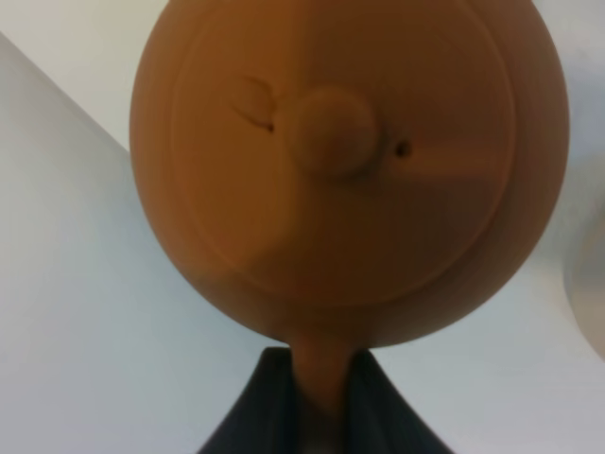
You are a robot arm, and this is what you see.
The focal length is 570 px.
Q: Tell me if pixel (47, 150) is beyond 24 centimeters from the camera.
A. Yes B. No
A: A
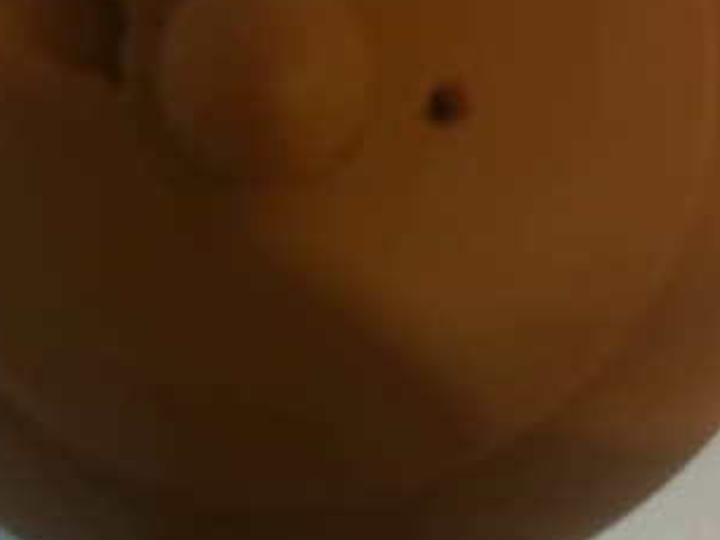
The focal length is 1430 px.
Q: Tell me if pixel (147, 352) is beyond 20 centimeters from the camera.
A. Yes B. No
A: B
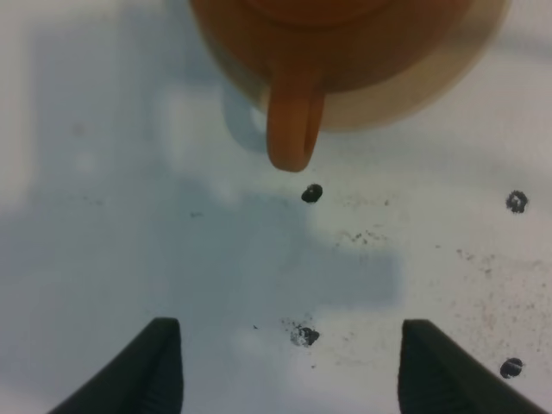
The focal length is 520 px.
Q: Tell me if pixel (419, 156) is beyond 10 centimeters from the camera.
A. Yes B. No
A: A
